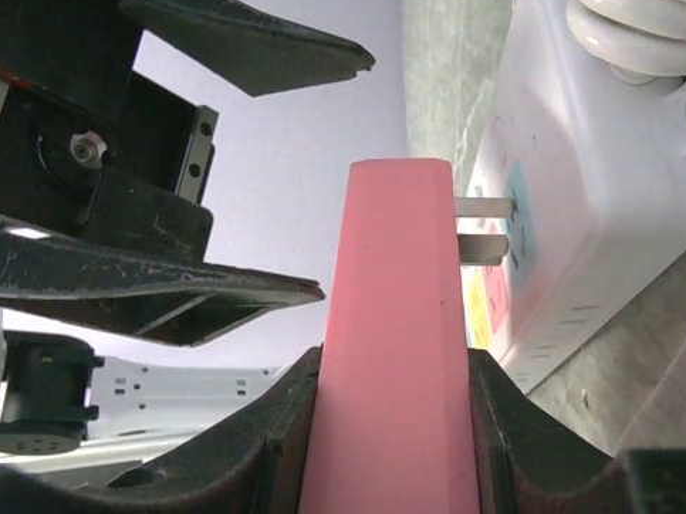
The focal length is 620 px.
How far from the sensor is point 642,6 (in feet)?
0.351

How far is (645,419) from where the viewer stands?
0.170m

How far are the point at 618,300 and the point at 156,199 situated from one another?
0.185 m

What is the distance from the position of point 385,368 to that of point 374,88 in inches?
28.38

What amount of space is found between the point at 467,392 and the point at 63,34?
20.4cm

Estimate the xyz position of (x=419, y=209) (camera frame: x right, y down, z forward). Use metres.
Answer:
(0.021, -0.012, 0.161)

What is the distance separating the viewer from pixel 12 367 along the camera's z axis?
54.5 centimetres

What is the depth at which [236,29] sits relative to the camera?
0.237 m

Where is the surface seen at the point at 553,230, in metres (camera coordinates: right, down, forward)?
(0.053, -0.007, 0.150)

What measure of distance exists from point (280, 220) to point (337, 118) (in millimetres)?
165

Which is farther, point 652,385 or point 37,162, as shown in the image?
point 37,162

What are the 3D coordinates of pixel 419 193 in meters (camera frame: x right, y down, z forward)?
(0.021, -0.017, 0.167)

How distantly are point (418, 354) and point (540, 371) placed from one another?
13.1cm

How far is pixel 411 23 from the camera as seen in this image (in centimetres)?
64.2

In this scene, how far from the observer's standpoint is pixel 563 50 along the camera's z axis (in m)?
0.139

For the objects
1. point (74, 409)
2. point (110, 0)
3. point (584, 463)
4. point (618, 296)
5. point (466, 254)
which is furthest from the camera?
point (74, 409)

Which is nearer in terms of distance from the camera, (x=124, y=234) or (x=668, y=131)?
(x=668, y=131)

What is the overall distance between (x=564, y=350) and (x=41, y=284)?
17.4 cm

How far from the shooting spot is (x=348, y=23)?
0.768 m

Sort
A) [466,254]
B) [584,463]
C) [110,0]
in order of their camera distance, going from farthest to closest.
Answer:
[110,0] → [466,254] → [584,463]

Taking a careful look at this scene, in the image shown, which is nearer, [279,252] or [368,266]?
[368,266]

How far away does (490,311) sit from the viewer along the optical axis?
0.234 m

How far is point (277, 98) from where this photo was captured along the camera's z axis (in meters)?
0.808
